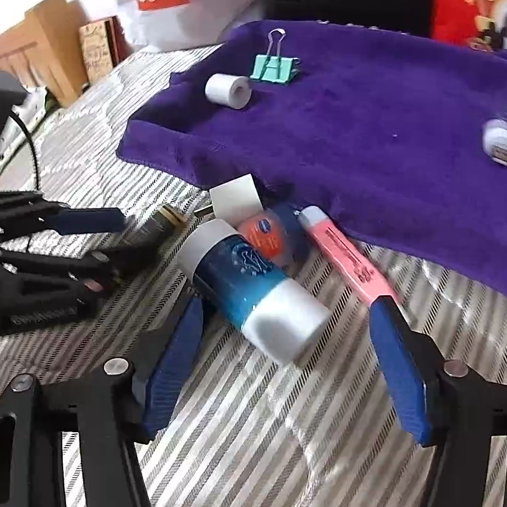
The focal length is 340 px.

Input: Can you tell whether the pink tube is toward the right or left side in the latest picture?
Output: right
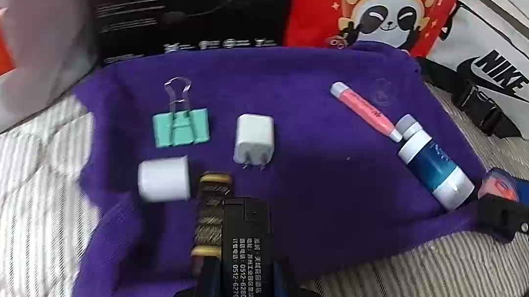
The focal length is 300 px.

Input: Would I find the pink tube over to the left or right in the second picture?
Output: right
